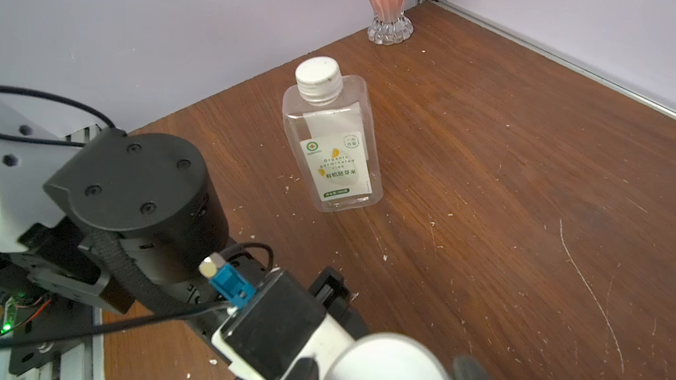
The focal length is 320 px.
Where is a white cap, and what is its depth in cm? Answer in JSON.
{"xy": [319, 80], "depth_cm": 27.7}
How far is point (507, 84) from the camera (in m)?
0.518
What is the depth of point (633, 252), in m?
0.324
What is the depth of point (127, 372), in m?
0.307
